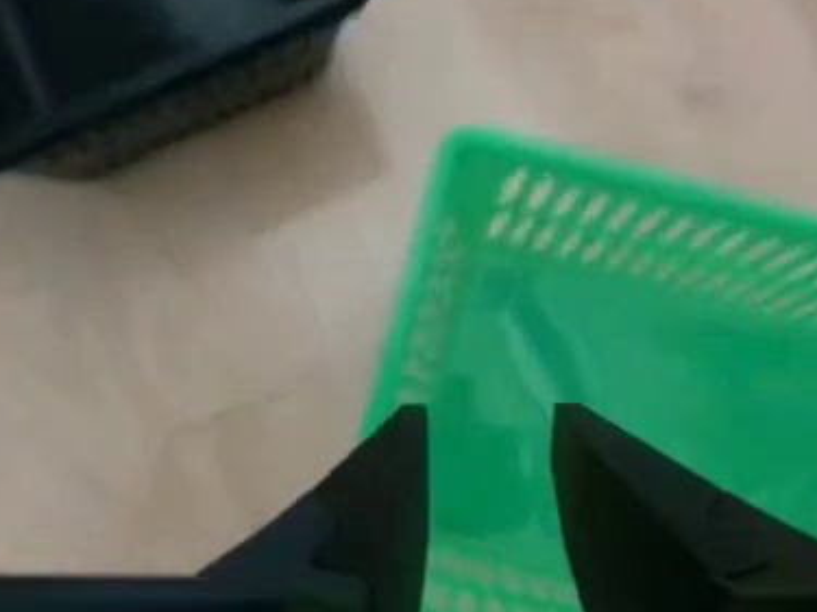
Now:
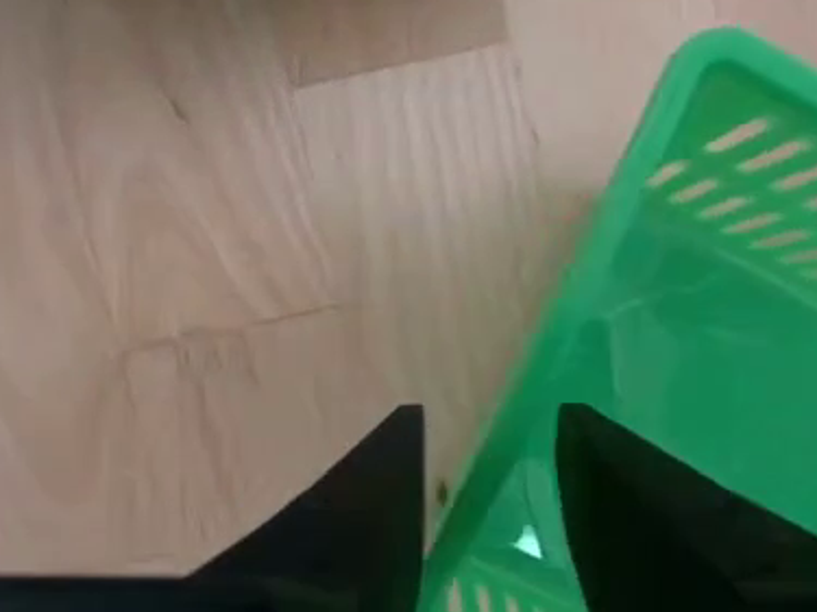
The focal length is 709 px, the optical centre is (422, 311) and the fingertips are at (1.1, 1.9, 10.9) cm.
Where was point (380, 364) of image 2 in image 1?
[353, 403]
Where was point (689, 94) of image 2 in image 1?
[450, 171]
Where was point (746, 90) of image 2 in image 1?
[499, 161]
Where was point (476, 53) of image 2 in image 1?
[373, 183]
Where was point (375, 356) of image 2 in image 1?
[348, 398]
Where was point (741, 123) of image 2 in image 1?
[507, 182]
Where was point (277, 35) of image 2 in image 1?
[239, 206]
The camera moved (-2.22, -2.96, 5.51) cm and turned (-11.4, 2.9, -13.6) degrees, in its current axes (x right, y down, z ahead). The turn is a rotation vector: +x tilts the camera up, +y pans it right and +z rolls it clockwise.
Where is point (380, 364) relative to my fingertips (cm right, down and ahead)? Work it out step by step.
Match in image 1: (353, 403)
Lens distortion: small
Corrected for the turn = (353, 403) rotated by (11.4, -2.9, 13.6) degrees = (314, 240)
Disparity in y = 240 − 364 = -124 px
Pixels from centre = 240 − 311 = -71 px
Depth = (focal length × move down − pixels from centre × move ahead) / disparity = (709 × (-2.96) − (-71) × 5.51) / (-124) = (-2098.64 − (-391.21)) / (-124) = -1707.43 / (-124) = 13.8 cm
Right of the camera = (x − centre x) × depth / focal length = (380 − 422) × 13.8 / 709 = -0.8 cm
Down from the camera = (y − centre y) × depth / focal length = (364 − 311) × 13.8 / 709 = 1.0 cm
Offset = (right, down, depth) − fingertips = (-0.8, 1.0, 13.8) − (1.1, 1.9, 10.9) = (-1.9, -0.9, 2.9) cm
Between the fingers? no
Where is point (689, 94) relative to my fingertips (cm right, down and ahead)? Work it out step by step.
Match in image 1: (450, 171)
Lens distortion: small
Corrected for the turn = (450, 171) rotated by (11.4, -2.9, 13.6) degrees = (466, 25)
Disparity in x = 466 − 689 = -223 px
Pixels from centre = 466 − 422 = 44 px
Depth = (focal length × move right − pixels from centre × move ahead) / disparity = (709 × (-2.22) − 44 × 5.51) / (-223) = (-1573.98 − 242.44) / (-223) = -1816.42 / (-223) = 8.1 cm
Right of the camera = (x − centre x) × depth / focal length = (689 − 422) × 8.1 / 709 = 3.1 cm
Down from the camera = (y − centre y) × depth / focal length = (94 − 311) × 8.1 / 709 = -2.5 cm
Offset = (right, down, depth) − fingertips = (3.1, -2.5, 8.1) − (1.1, 1.9, 10.9) = (2.0, -4.4, -2.8) cm
Between the fingers? no
